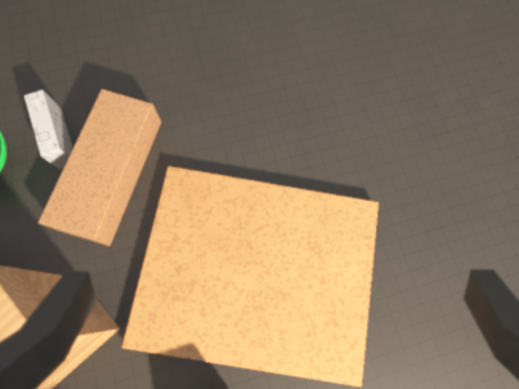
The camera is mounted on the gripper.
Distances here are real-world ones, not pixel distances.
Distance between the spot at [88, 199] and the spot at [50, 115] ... 11 cm
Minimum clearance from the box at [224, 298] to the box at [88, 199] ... 3 cm
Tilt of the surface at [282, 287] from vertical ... 90 deg
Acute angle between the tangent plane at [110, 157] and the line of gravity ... 90 deg
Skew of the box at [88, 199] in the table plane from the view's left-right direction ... 73 deg
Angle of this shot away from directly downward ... 14 deg
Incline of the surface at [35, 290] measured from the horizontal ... 90 deg
